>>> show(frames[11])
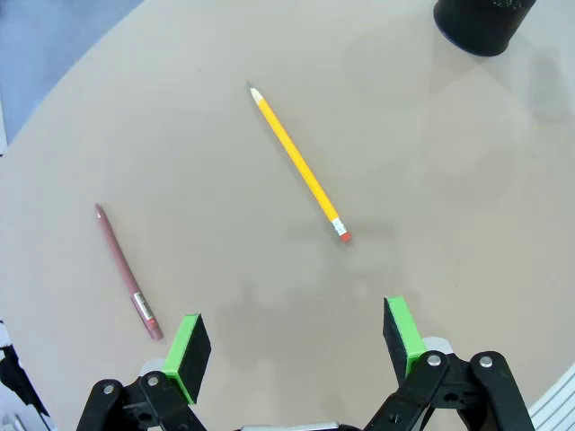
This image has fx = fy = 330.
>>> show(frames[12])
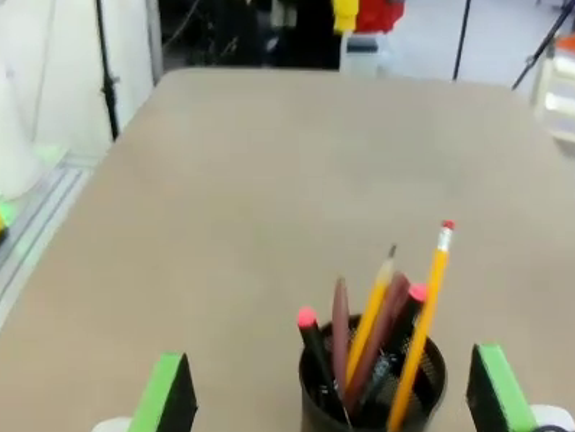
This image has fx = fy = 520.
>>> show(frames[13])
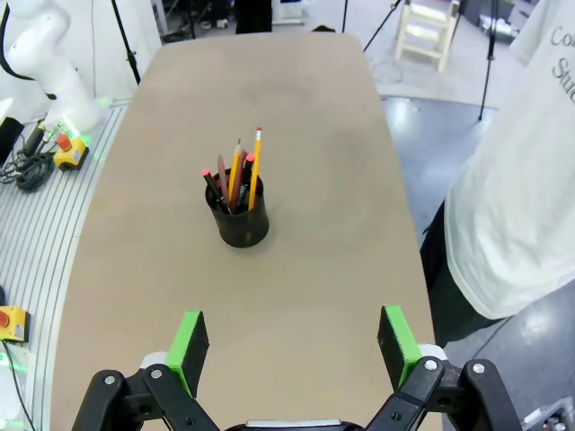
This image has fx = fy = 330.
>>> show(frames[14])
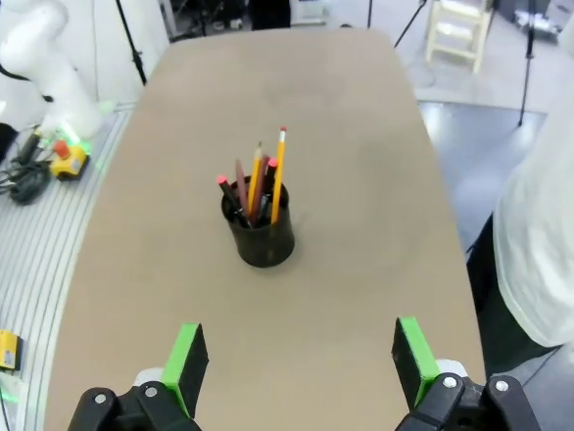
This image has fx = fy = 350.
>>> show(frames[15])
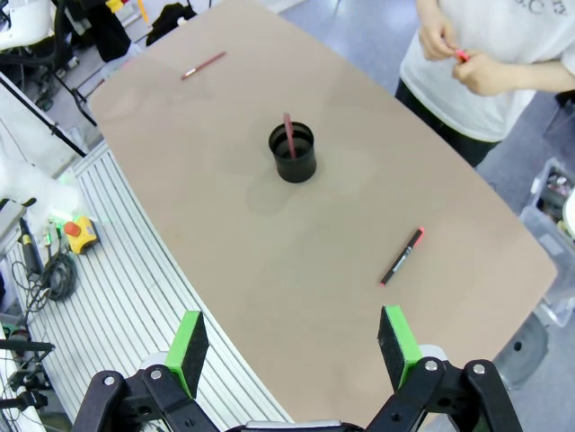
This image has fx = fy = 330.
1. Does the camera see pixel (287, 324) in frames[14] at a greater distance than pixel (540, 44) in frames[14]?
No.
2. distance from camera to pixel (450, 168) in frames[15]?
Estimated at 0.623 metres.
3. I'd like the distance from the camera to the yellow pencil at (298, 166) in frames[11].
Estimated at 0.253 metres.
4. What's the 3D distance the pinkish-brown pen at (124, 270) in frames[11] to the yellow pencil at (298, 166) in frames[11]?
roughly 0.183 metres
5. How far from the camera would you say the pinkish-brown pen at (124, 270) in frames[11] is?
Somewhere near 0.271 metres.
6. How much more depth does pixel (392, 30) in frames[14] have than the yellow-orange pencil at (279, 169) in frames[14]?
Roughly 2.203 metres farther from the camera.
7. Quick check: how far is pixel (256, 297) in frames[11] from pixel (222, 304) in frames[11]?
Roughly 0.029 metres in a straight line.
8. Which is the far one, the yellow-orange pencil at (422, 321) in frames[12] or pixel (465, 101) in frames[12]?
Probably pixel (465, 101) in frames[12].
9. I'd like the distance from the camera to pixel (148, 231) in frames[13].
That's 0.527 metres.
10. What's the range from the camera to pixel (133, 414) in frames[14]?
The depth is 0.086 metres.
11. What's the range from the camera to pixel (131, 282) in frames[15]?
Its depth is about 0.779 metres.
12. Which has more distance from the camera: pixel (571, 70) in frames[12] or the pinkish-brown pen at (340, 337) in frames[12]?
Pixel (571, 70) in frames[12] is farther.
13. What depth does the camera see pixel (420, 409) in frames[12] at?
Its depth is about 0.292 metres.
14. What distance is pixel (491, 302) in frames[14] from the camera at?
Roughly 0.601 metres.
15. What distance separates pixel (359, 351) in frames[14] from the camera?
Roughly 0.405 metres.
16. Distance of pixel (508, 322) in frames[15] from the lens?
Roughly 0.514 metres from the viewpoint.
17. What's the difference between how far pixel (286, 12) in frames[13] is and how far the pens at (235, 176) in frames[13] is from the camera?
Just about 2.165 metres.
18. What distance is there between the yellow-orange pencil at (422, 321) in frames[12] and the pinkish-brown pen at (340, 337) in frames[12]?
Somewhere around 0.049 metres.
